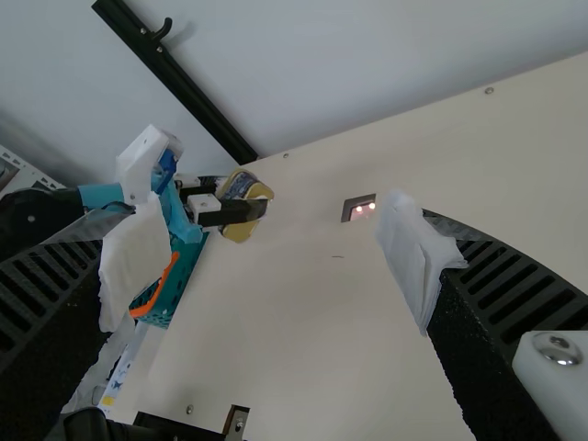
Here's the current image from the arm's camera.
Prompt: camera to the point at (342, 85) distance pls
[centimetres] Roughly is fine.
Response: Somewhere near 76 centimetres.

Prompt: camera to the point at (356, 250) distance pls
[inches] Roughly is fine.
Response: I'd say 23 inches.

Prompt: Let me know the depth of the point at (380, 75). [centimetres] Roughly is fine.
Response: Approximately 72 centimetres.

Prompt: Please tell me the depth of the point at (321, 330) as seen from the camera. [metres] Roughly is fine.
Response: About 0.53 metres.

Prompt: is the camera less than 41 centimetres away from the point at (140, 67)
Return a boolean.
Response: false

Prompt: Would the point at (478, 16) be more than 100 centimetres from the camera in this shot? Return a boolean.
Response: false

